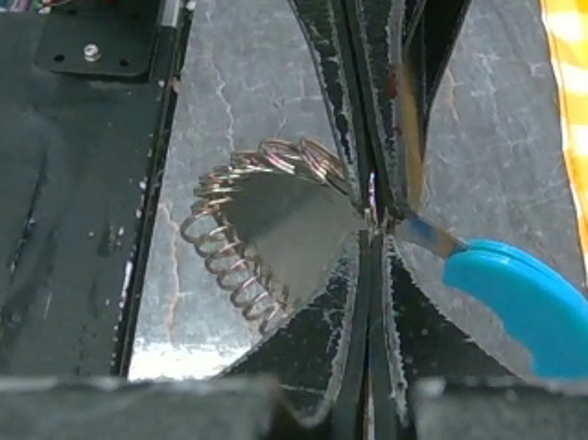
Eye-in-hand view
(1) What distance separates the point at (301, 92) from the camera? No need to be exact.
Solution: 47 cm.
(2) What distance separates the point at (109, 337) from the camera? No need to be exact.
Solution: 39 cm.
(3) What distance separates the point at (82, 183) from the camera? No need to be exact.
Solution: 43 cm.
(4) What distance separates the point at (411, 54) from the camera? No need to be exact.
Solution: 16 cm.
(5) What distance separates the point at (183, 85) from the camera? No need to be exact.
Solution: 47 cm.
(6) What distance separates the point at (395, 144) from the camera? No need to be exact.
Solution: 15 cm.
